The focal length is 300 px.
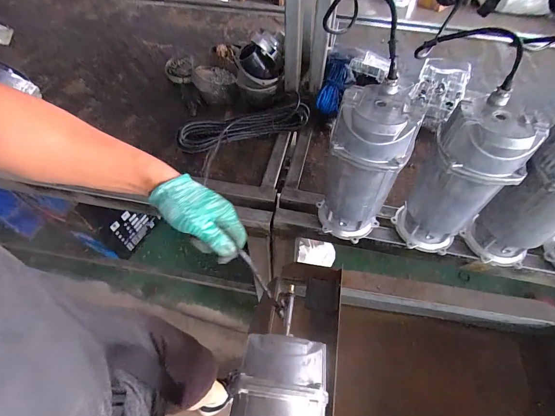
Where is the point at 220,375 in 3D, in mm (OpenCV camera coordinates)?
(-213, 628, 1120)

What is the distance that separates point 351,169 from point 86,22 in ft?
5.20

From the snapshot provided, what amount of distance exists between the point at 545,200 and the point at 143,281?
4.813 ft

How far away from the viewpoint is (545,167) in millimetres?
446

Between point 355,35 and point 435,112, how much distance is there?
0.58m

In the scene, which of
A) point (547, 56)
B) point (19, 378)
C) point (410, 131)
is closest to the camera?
point (19, 378)

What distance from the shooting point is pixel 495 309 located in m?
0.56

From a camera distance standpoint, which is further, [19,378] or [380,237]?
[380,237]

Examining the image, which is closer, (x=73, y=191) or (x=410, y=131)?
(x=410, y=131)

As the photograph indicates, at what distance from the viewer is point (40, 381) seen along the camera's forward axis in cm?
23.7

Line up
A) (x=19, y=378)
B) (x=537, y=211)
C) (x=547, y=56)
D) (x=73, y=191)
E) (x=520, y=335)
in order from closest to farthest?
(x=19, y=378), (x=537, y=211), (x=520, y=335), (x=73, y=191), (x=547, y=56)

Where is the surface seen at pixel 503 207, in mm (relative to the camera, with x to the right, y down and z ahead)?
(412, -2, 530)

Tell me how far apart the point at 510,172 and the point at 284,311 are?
40.8 centimetres

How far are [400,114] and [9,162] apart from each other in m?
0.50

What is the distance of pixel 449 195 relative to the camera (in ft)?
1.65

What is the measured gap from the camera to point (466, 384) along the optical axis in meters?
0.63

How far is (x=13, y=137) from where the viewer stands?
0.34m

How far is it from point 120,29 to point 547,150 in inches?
61.84

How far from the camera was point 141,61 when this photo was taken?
3.774 feet

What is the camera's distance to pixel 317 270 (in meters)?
0.60

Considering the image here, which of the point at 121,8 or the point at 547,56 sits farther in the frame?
the point at 121,8

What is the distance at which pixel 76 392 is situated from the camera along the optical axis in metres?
0.27

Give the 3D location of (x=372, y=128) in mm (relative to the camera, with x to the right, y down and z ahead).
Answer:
(134, -112, 416)
